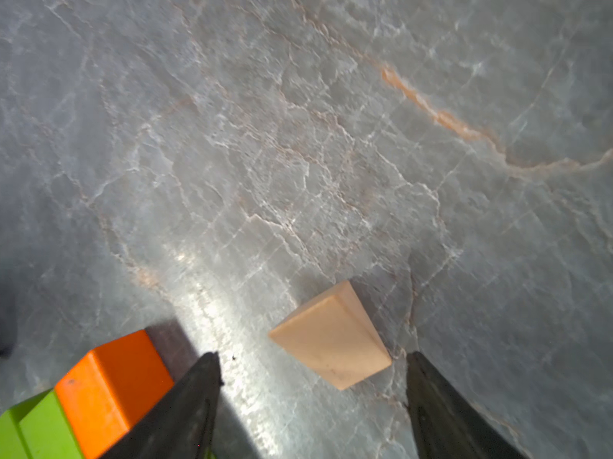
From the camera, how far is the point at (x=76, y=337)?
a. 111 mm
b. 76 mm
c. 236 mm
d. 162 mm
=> d
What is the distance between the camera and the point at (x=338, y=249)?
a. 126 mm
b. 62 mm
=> a
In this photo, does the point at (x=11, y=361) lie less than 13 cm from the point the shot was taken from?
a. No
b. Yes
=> a
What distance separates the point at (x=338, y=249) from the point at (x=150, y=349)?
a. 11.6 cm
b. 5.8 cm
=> a
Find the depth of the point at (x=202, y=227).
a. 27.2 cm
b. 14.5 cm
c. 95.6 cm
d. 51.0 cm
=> b
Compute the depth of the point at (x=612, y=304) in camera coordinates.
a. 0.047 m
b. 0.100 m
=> b
